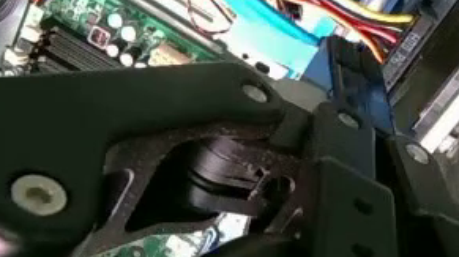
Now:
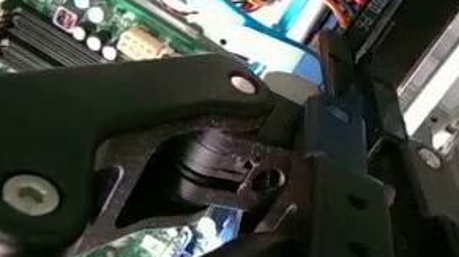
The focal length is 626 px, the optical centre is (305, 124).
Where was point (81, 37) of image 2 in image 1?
[114, 54]
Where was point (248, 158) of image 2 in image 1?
moved
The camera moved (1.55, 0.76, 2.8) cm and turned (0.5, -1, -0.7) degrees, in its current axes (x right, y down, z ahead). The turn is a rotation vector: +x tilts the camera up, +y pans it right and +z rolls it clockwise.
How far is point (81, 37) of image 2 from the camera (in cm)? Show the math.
Match in image 1: (114, 54)
Lens distortion: small
Corrected for the turn = (114, 54) rotated by (-0.5, 1, 0.7) degrees = (127, 58)
Disparity in x = 127 − 81 = 46 px
Pixels from centre = 127 − 305 = -178 px
Depth = (focal length × move right − pixels from centre × move ahead) / disparity = (626 × 1.55 − (-178) × 2.8) / 46 = (970.3 − (-498.4)) / 46 = 1468.7 / 46 = 31.9 cm
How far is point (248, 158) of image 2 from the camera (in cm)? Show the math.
Match in image 1: it moved, so can't triangulate
Estimated depth ≈ 11.2 cm
